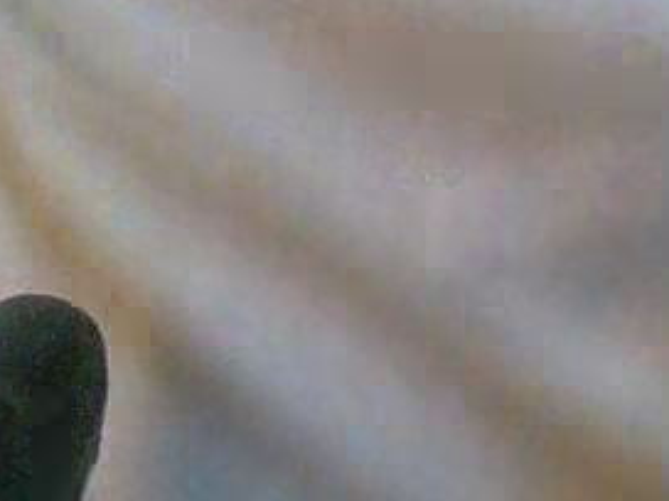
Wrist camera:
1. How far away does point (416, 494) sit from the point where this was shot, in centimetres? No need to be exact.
approx. 12 cm
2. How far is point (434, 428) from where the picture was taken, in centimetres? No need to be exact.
approx. 12 cm
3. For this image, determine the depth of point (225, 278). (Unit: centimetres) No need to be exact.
approx. 13 cm
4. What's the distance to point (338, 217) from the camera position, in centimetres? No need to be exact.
approx. 12 cm
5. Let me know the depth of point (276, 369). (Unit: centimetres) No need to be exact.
approx. 13 cm
